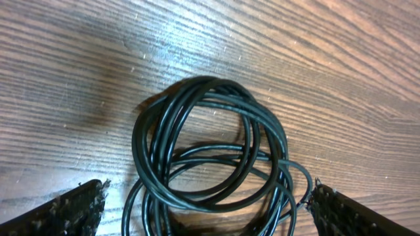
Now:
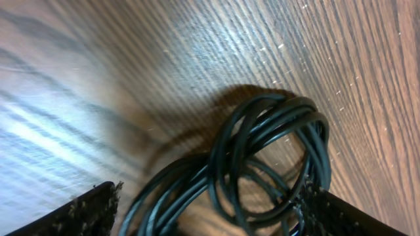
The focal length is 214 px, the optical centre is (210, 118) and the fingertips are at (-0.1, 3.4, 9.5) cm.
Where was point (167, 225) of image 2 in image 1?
[169, 233]
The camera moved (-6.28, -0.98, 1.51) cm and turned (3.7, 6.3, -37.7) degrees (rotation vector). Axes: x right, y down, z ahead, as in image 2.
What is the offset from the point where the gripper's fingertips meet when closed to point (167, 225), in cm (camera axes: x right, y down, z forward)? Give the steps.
In image 1: (169, 233)
Lens distortion: small
Corrected for the turn = (169, 233) rotated by (-3.7, -6.3, 37.7) degrees = (72, 195)
Shift in x = 72 - 167 = -95 px
Pixels from centre = 72 - 210 = -138 px
Depth = (focal length * move right - pixels from centre * move ahead) / shift = (214 * (-6.28) - (-138) * 1.51) / (-95) = (-1343.92 - (-208.38)) / (-95) = -1135.54 / (-95) = 12.0 cm
Right of the camera = (x - centre x) * depth / focal length = (167 - 210) * 12.0 / 214 = -2.4 cm
Down from the camera = (y - centre y) * depth / focal length = (225 - 118) * 12.0 / 214 = 6.0 cm
Offset = (right, down, depth) - fingertips = (-2.4, 6.0, 12.0) - (-0.1, 3.4, 9.5) = (-2.3, 2.6, 2.5) cm
Would the fingertips close on that exact spot? no
